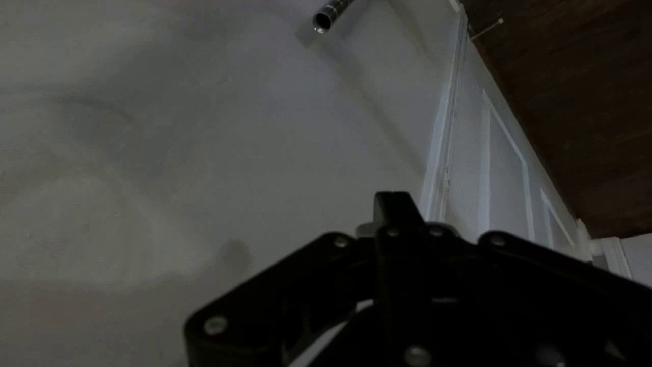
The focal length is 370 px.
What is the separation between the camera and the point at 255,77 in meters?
0.357

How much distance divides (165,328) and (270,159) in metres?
0.163

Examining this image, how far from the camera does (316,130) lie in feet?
1.322

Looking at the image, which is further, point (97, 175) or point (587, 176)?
point (587, 176)

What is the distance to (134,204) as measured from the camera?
9.12 inches

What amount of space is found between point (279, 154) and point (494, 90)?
3.871ft

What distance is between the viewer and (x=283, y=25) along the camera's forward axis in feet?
1.393

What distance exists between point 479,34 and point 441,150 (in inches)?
31.68

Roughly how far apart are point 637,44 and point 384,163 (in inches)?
46.08

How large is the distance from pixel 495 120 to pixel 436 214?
667 mm

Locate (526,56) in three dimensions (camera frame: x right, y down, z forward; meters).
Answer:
(0.675, -0.438, 1.271)

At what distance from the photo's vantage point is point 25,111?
204 mm

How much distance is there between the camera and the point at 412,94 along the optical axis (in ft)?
2.169

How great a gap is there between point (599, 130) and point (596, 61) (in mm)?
268

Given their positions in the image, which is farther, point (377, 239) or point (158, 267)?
point (158, 267)

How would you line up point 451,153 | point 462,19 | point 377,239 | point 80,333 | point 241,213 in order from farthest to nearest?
point 462,19, point 451,153, point 241,213, point 80,333, point 377,239

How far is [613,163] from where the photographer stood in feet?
4.607

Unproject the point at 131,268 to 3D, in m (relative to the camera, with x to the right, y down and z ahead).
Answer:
(-0.115, 0.048, 0.218)

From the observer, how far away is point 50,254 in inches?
7.56

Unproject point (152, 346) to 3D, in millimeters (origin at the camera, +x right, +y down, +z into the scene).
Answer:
(-99, 91, 211)

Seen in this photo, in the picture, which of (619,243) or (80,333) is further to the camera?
(619,243)

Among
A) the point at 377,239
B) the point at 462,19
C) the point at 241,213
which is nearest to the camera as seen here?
the point at 377,239

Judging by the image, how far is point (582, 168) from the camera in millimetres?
1460
